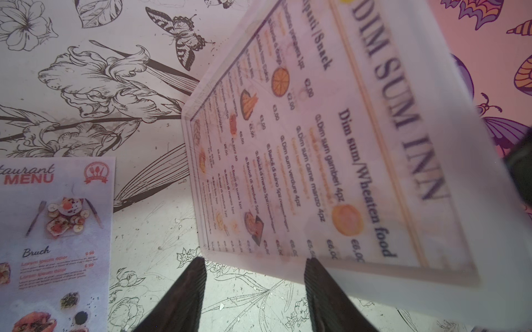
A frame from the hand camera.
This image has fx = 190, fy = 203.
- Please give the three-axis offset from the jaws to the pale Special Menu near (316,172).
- 31 millimetres right, 40 millimetres up and 22 millimetres forward.
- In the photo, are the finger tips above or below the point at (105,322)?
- Above.
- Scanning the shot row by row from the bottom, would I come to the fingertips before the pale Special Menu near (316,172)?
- Yes.
